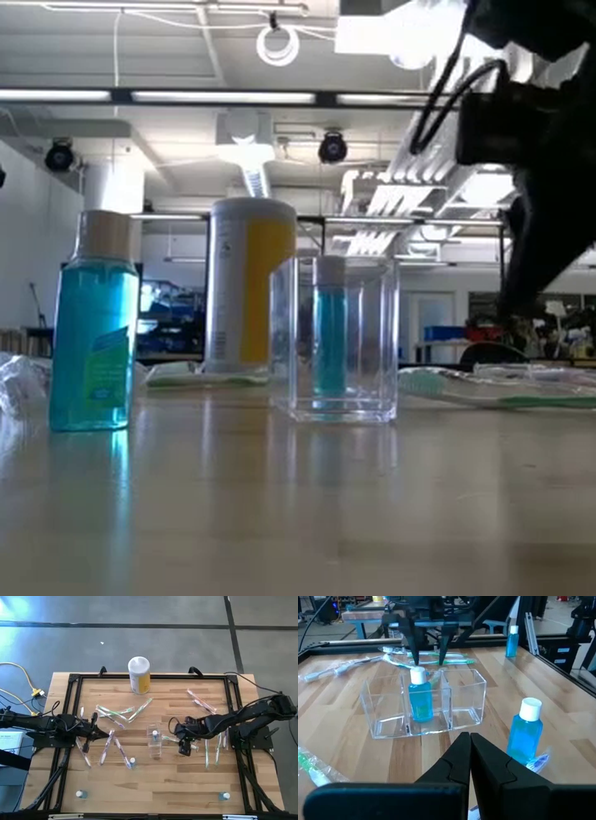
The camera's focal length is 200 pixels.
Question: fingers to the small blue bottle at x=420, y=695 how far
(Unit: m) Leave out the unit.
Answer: 0.237

